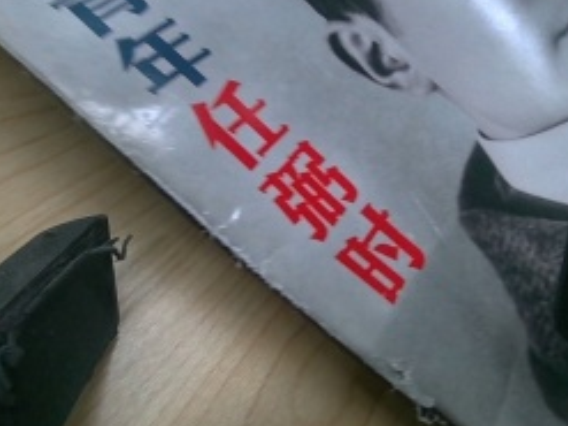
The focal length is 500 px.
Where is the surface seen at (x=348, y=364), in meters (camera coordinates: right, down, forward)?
(0.013, 0.031, 0.104)

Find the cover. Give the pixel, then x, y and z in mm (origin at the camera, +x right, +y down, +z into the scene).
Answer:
[311,150], at (5, -12, 98)

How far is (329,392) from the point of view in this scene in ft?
0.33

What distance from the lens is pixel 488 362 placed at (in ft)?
0.32

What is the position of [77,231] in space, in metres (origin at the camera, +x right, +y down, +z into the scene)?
(-0.033, 0.003, 0.079)

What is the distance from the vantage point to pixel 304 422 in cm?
9.6

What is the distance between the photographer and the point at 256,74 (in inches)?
3.90

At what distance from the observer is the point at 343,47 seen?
0.362 feet

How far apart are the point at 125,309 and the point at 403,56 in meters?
0.08

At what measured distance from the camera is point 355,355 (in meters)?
0.10

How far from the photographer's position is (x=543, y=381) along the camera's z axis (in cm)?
9.2

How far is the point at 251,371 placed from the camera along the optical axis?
9.9 cm

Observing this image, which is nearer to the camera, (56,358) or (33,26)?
(56,358)

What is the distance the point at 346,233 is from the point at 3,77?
0.298 ft

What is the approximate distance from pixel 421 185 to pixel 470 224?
0.042 ft

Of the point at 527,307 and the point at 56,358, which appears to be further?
the point at 527,307

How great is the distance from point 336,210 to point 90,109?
52 mm
